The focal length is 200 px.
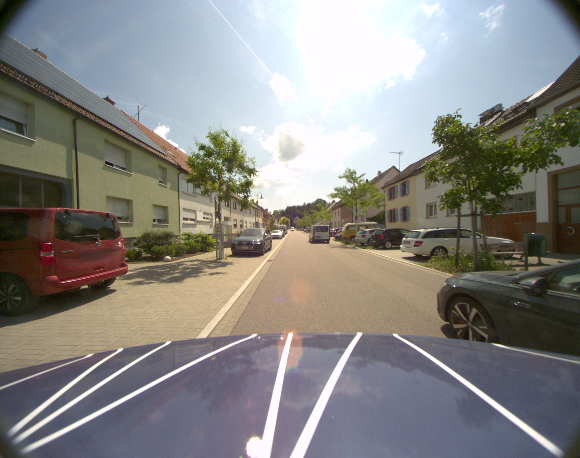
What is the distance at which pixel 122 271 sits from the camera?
16.6 ft

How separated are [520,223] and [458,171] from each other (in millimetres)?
8462

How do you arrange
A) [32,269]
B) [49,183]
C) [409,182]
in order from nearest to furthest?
[32,269] < [49,183] < [409,182]

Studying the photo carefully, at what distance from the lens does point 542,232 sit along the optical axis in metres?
10.2

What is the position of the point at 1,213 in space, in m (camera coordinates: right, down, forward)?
(-9.90, -0.61, 6.95)

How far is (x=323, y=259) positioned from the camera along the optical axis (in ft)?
36.4

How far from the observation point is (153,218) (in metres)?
14.2

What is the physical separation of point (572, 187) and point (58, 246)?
1885 centimetres

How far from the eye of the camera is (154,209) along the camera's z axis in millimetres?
14416

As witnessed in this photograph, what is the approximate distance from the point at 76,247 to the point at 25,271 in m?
0.71

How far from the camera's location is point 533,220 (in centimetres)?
1081

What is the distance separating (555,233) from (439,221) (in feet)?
26.1

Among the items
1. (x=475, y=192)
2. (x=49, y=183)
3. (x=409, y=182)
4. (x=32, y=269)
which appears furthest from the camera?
(x=409, y=182)

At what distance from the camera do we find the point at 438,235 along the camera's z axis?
9.11 m

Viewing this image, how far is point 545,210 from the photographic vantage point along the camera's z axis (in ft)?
33.3

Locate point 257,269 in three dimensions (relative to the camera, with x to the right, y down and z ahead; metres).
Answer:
(-1.39, 1.60, 8.46)

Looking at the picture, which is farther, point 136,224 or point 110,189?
point 136,224

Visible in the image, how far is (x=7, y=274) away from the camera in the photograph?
3.37 meters

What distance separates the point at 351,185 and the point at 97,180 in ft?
61.9

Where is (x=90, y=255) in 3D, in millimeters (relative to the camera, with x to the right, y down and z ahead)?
(-4186, 500, 4243)

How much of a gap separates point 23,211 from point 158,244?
4568 mm

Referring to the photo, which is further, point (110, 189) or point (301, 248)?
point (301, 248)

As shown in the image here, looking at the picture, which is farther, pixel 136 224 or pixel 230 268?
pixel 136 224
